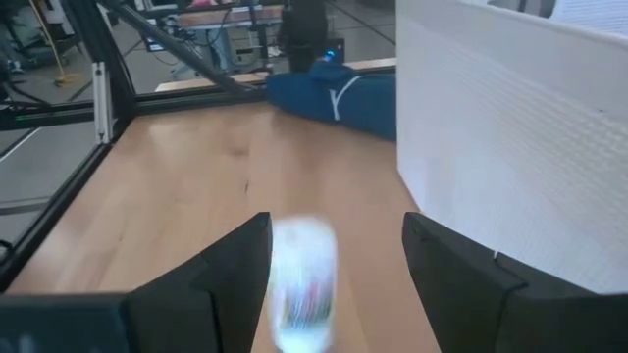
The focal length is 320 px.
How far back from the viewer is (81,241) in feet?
1.144

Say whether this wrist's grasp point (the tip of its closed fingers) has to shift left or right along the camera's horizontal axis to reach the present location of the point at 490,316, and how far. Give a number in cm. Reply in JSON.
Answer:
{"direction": "right", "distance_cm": 2.6}

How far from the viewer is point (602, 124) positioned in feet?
0.410

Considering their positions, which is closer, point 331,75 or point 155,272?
point 155,272

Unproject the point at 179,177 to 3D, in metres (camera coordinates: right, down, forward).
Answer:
(-0.184, 0.002, 0.437)

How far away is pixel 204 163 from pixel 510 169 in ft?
1.280

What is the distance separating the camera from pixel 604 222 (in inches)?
5.25

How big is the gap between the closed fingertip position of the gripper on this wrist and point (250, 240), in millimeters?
39

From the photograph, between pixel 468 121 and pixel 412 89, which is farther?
pixel 412 89

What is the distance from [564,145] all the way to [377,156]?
0.306m

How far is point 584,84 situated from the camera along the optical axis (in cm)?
12.9

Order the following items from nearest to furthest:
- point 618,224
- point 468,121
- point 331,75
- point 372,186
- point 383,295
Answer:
point 618,224 < point 468,121 < point 383,295 < point 372,186 < point 331,75

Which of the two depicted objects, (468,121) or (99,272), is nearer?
(468,121)

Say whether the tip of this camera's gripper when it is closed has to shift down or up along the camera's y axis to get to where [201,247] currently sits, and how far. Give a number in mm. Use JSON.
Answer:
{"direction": "down", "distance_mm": 55}

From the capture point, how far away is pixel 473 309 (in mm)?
70

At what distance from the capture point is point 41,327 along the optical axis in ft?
0.111

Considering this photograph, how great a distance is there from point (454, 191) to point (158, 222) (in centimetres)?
31.6

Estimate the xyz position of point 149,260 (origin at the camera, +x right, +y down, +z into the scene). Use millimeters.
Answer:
(-165, 84, 320)

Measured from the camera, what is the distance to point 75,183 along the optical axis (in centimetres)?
43.3

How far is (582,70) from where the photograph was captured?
5.06 inches

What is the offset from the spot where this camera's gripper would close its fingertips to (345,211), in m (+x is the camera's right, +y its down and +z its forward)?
(0.027, 0.021, 0.253)

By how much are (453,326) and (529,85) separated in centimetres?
13.7

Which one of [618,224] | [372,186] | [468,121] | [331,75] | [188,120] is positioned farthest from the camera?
[188,120]

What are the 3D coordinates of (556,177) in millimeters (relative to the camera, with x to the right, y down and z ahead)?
(119, 1, 154)

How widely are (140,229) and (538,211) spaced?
369mm

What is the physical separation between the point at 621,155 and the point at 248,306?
0.146 metres

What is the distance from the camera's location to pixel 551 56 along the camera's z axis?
14.1cm
